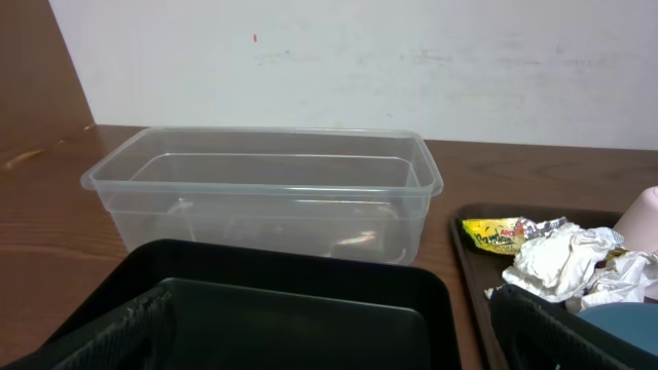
**Question:** What's the depth of the point at 625,45 in this frame (m)?
**Answer:** 0.496 m

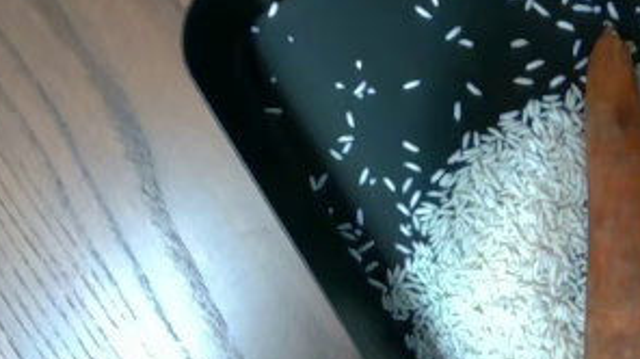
**Question:** What's the depth of the point at 156,145 in this frame (m)?
**Answer:** 0.273 m

